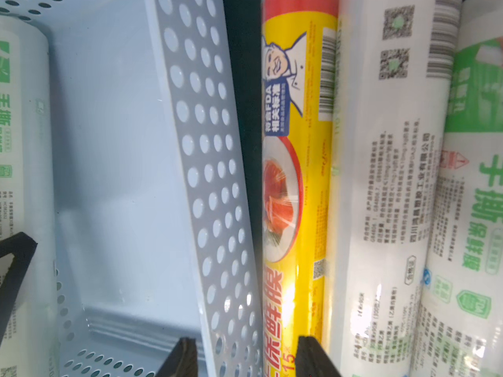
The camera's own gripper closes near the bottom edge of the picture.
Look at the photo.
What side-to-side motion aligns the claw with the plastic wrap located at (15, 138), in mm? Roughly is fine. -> Left: 178 mm
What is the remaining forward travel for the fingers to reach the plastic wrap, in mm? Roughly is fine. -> 143 mm
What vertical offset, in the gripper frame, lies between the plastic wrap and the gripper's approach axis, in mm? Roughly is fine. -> Up: 41 mm
